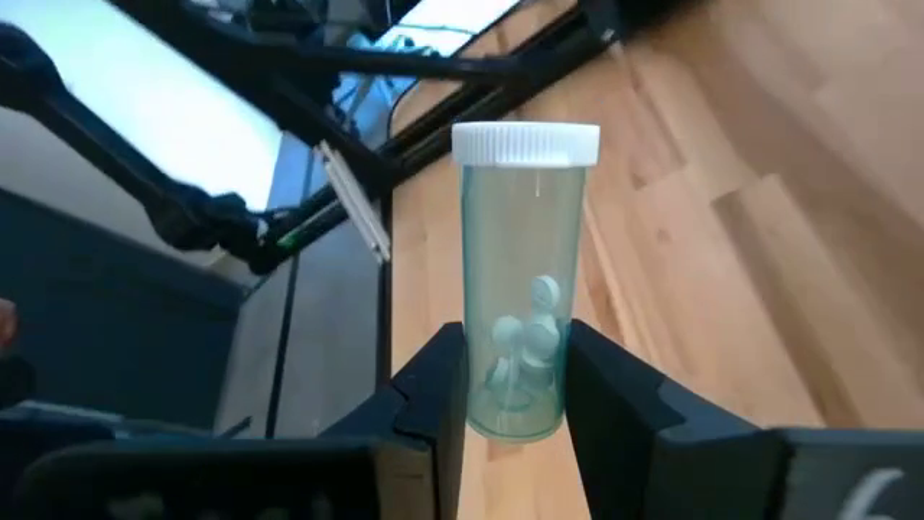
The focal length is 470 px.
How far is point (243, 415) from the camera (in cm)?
207.3
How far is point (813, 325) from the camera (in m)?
0.264
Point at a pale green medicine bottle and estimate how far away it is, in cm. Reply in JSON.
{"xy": [523, 289], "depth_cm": 9.0}
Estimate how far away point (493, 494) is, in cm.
33.6
